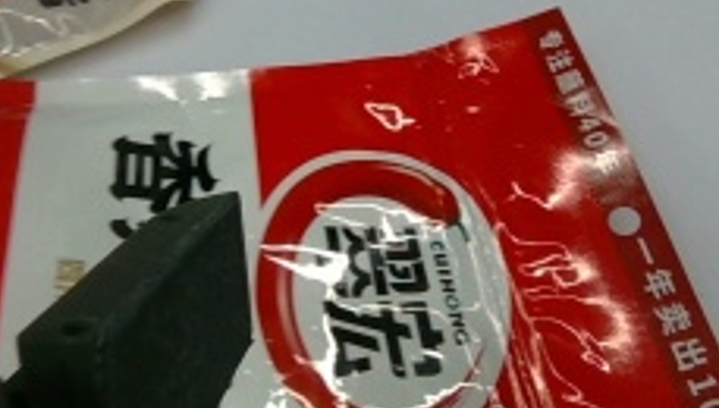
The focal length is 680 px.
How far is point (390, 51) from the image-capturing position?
22.3cm

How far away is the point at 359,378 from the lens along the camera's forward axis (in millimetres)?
163

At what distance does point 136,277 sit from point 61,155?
126mm

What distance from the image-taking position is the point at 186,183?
0.625 ft

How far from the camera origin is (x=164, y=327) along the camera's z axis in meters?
0.075

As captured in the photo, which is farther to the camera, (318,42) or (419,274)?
(318,42)

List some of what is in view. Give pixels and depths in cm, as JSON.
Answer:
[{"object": "red packet", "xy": [419, 327], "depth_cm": 16.8}]

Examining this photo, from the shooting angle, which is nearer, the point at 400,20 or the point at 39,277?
the point at 39,277

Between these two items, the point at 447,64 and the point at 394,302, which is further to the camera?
the point at 447,64

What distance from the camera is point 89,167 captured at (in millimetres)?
186

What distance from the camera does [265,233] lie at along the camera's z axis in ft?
0.605

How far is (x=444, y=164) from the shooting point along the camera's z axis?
7.60 inches

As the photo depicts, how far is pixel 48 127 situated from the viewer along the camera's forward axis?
192mm

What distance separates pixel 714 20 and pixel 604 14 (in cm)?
4.4

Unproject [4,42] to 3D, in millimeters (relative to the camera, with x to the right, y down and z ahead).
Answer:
(-100, -46, 208)

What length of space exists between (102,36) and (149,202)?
64 millimetres

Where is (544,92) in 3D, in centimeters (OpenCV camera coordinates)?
(5.5, -3.3, 19.6)

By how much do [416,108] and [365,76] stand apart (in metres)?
0.020
